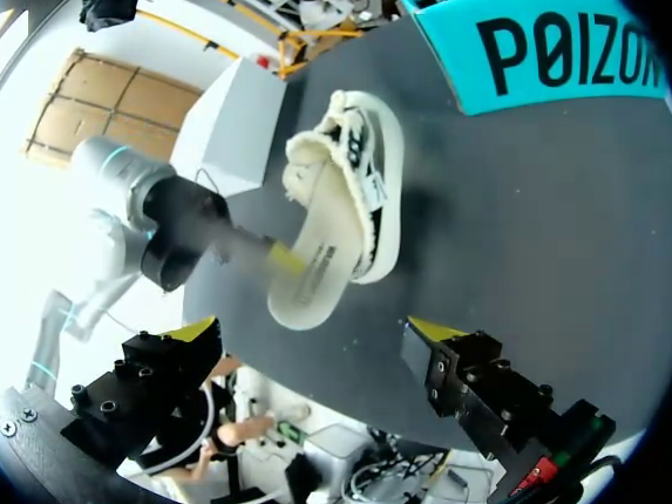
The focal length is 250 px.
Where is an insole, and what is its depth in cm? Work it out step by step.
Position in the image: (304, 300)
Edges: (297, 240), (354, 264)
Apparent size = sqrt((354 - 297)**2 + (264 - 240)**2) = 62 px
True size ~ 6.1 cm
Distance = focal length * true size / apparent size = 250 * 6.1 / 62 = 24.6 cm
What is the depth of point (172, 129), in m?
1.295
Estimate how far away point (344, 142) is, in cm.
22.5
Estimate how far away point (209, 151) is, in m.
0.413
